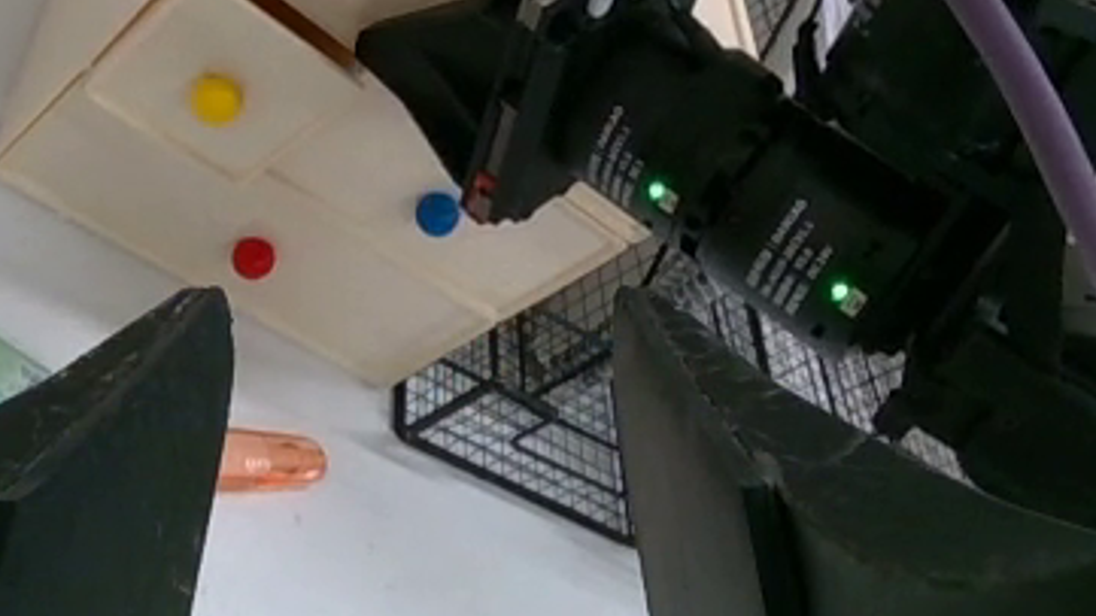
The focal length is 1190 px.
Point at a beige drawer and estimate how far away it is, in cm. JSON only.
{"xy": [214, 71], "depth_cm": 45.5}
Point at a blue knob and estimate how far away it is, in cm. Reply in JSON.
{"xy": [435, 210], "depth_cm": 50.2}
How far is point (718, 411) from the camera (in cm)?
9.8
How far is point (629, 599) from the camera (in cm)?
67.0
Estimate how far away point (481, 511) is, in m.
0.616
